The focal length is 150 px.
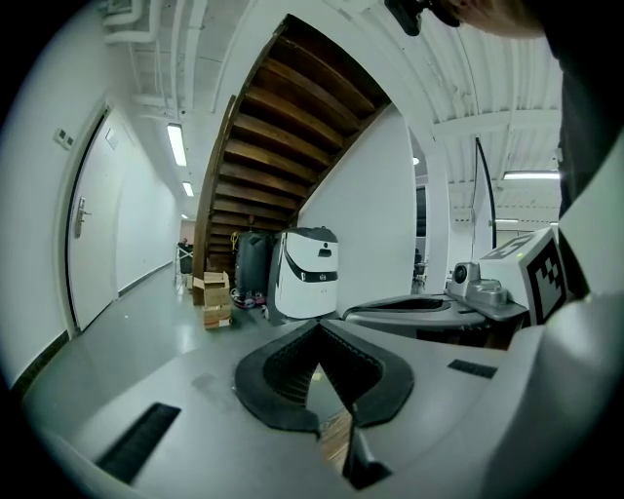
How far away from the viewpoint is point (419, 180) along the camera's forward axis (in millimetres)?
3656

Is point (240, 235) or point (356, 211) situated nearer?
point (356, 211)

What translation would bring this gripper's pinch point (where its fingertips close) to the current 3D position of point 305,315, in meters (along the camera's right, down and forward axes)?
(-0.083, 0.538, 1.122)

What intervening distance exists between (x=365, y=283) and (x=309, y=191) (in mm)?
1402

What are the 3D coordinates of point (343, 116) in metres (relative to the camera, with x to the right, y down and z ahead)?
(0.293, -1.318, 1.158)

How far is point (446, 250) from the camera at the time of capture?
1.427 m

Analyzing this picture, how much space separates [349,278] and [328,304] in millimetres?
365

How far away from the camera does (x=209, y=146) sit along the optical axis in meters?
1.952

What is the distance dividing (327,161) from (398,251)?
4.304 ft

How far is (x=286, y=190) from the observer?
5.991ft

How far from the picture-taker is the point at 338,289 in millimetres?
1611

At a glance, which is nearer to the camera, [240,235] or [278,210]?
[240,235]

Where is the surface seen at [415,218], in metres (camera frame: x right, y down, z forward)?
(0.850, -0.249, 1.078)

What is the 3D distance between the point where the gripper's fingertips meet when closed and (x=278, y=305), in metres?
1.372

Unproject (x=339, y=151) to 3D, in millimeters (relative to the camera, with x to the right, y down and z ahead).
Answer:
(307, -1168, 1568)

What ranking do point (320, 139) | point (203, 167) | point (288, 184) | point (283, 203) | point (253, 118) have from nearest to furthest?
point (253, 118) → point (320, 139) → point (288, 184) → point (283, 203) → point (203, 167)

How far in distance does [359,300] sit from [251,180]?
69.94 inches

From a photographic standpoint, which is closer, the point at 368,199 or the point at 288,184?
the point at 368,199

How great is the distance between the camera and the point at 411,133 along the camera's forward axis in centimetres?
129.1

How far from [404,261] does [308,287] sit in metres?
0.841

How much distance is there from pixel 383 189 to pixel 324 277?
1.021 m

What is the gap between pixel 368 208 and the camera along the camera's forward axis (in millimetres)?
1421

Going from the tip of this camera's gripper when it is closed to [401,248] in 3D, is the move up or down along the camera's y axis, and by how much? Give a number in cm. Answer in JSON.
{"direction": "up", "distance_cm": 5.7}

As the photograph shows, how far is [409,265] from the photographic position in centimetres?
108.1

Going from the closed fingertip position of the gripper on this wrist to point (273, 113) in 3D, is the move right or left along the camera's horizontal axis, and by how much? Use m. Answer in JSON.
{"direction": "left", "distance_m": 0.380}

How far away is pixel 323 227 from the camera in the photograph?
1.380 metres

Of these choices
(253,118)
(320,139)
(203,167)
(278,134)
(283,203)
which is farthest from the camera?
(203,167)
